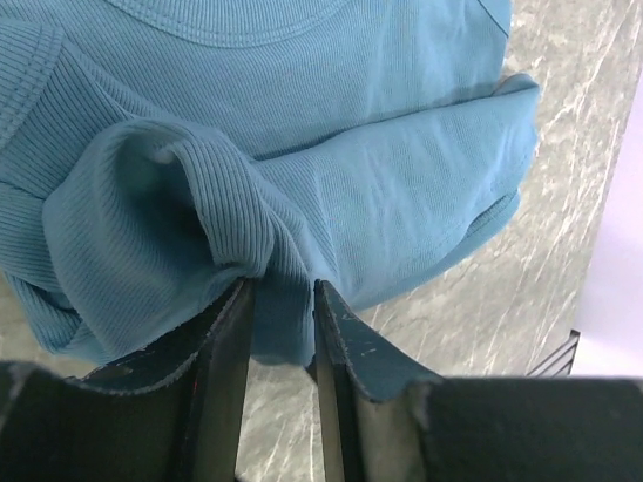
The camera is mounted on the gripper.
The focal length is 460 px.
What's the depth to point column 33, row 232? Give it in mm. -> I'd say 134 millimetres.
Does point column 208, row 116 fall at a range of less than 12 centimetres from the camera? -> no
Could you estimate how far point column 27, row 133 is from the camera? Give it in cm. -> 11.8 centimetres from the camera.
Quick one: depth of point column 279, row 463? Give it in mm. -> Around 280 millimetres.
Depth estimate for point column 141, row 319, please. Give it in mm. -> Its depth is about 149 millimetres.
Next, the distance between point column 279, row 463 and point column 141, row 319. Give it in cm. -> Best guess: 17.4 centimetres.
